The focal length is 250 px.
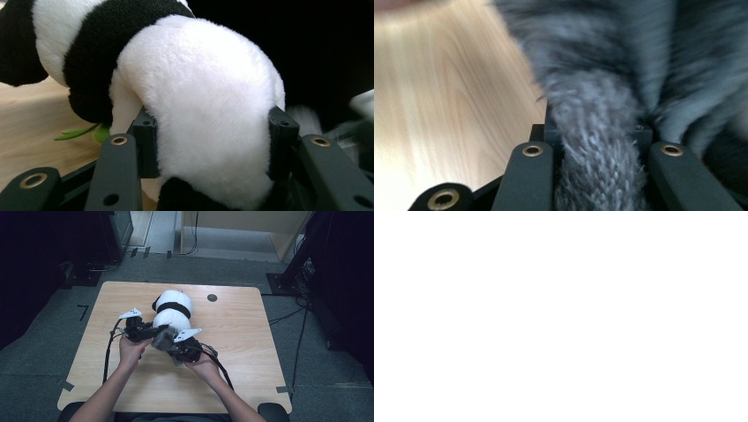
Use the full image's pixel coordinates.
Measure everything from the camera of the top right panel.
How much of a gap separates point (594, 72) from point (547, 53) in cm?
1.6

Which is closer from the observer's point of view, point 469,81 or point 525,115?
point 525,115

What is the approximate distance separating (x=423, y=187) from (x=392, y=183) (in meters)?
0.024

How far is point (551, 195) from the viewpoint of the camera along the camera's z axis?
0.189 feet

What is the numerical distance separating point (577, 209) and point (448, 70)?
0.630 ft

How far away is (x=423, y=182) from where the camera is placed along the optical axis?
0.582 ft

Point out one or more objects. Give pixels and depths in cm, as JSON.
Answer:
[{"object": "grey knit", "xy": [599, 131], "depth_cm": 7.4}]

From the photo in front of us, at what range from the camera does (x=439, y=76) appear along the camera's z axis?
0.715 feet

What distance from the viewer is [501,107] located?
19.6 centimetres

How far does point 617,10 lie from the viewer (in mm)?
69

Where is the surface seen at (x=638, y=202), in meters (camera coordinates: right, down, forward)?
(0.021, 0.026, 0.069)

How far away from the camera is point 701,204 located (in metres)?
0.053

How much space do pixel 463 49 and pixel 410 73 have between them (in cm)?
5.1

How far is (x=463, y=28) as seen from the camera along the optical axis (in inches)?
9.49

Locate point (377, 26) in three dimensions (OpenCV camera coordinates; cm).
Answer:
(-18.9, -8.2, 26.0)

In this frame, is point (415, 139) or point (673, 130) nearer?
point (673, 130)

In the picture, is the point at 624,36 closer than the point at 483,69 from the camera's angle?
Yes

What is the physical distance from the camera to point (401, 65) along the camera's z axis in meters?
0.230
